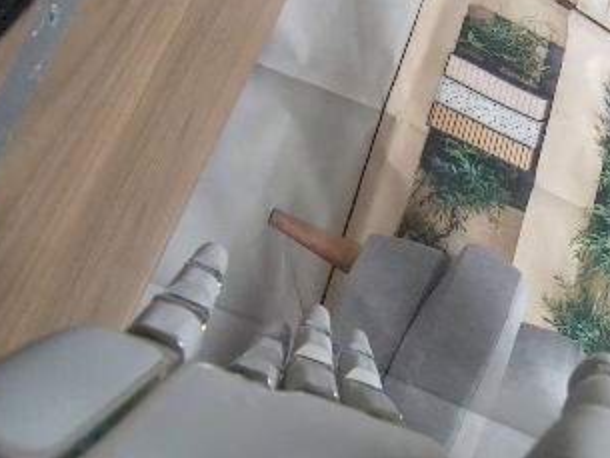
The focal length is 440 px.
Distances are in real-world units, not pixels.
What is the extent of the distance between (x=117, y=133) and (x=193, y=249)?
193 millimetres

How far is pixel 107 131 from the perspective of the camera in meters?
0.309

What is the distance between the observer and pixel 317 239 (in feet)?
1.624

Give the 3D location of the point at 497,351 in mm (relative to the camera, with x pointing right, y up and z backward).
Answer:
(202, -118, -428)

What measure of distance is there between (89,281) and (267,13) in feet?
0.954

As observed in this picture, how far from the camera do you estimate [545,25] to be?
21.11 inches

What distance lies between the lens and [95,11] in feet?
0.847

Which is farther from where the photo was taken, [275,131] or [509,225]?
[275,131]

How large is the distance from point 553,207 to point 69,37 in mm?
442

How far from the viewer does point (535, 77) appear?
50.8 centimetres

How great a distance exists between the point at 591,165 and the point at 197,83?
422 mm

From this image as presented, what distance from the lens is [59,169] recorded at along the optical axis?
0.281 metres

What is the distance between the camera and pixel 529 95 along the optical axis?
50.0 centimetres

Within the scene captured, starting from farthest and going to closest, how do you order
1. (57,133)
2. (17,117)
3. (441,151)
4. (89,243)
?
(441,151)
(89,243)
(57,133)
(17,117)

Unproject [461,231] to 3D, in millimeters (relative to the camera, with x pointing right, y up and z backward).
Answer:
(166, -1, -453)

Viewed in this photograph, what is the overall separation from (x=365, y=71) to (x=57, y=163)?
0.322 m

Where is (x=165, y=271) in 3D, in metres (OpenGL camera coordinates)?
(-0.137, -0.043, -0.493)

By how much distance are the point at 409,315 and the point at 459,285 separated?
0.202 feet

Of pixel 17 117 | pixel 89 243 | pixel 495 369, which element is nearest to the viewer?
pixel 17 117

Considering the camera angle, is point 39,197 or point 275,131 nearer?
point 39,197

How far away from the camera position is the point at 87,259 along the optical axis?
0.347 metres

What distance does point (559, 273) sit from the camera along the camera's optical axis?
0.441 meters

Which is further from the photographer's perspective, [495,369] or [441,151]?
[441,151]
